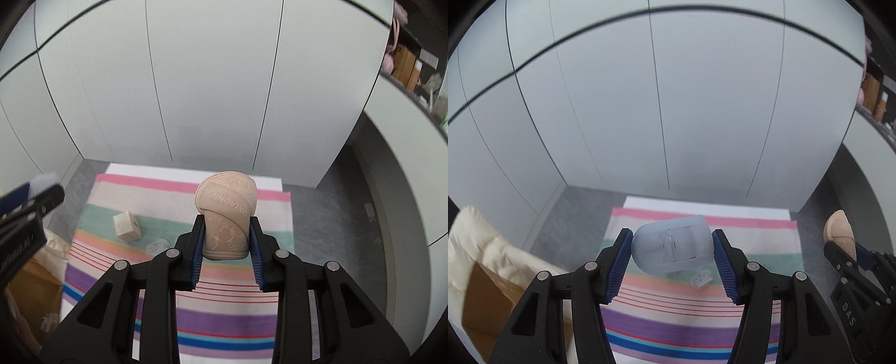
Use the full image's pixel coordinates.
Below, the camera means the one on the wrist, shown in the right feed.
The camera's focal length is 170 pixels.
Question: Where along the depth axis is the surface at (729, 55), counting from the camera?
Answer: The range from the camera to the surface at (729, 55) is 435 millimeters.

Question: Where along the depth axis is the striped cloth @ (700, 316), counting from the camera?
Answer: The range from the camera to the striped cloth @ (700, 316) is 307 millimeters.

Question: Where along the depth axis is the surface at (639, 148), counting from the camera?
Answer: The range from the camera to the surface at (639, 148) is 844 millimeters.

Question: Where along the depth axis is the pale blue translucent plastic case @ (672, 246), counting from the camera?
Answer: The range from the camera to the pale blue translucent plastic case @ (672, 246) is 110 millimeters.

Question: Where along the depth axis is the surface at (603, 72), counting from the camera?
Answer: The range from the camera to the surface at (603, 72) is 556 millimeters.

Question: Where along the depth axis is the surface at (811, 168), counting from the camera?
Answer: The range from the camera to the surface at (811, 168) is 680 millimeters.

